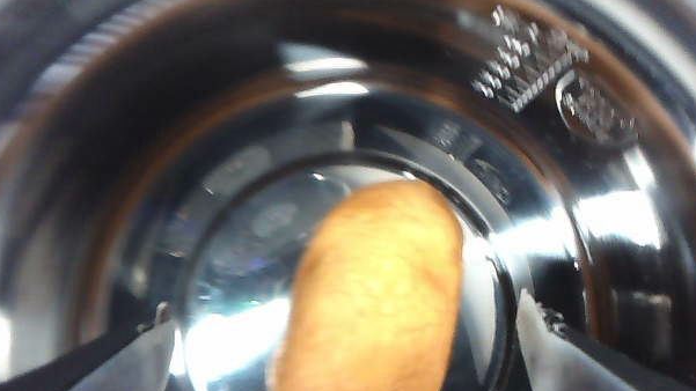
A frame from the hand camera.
Query: Seen from the camera, in which direction would pushing the potato sideways first bring it nearer to the steamer: right or left?
Result: right
Query: If the steamer and the potato exchange spots in this image, where does the steamer sit relative to the potato, right or left?
Result: left
